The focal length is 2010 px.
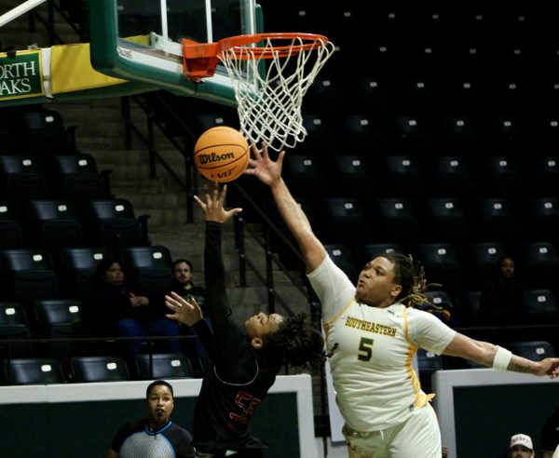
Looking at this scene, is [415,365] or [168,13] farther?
[415,365]

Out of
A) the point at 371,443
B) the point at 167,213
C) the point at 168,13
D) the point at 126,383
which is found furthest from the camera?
the point at 167,213

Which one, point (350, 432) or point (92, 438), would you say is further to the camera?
point (92, 438)

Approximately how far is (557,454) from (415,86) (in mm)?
14976

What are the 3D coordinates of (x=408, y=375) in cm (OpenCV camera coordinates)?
(69, 78, 1069)

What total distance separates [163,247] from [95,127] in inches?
147

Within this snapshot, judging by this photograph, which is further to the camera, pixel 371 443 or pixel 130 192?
pixel 130 192

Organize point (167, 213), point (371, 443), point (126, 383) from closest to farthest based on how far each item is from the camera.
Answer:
point (371, 443) < point (126, 383) < point (167, 213)

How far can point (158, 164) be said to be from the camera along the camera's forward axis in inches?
929

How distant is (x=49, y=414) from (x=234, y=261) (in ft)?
16.8

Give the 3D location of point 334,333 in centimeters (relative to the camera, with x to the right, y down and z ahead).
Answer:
(29, 56, 1068)

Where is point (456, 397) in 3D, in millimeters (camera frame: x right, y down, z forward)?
(1647, 1569, 18722)

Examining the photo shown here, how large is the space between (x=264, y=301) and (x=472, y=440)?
313 cm

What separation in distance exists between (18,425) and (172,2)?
4.92 metres

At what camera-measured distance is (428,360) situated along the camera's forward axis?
19796 millimetres

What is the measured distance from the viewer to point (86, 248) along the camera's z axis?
19619 mm

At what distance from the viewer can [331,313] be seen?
10.7 m

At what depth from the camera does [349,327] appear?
10593 millimetres

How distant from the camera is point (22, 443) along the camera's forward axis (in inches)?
670

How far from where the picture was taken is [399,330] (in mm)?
10580

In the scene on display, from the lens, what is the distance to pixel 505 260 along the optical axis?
20908 mm

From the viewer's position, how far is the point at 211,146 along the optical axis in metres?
11.4

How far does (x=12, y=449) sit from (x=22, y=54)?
5.00 meters
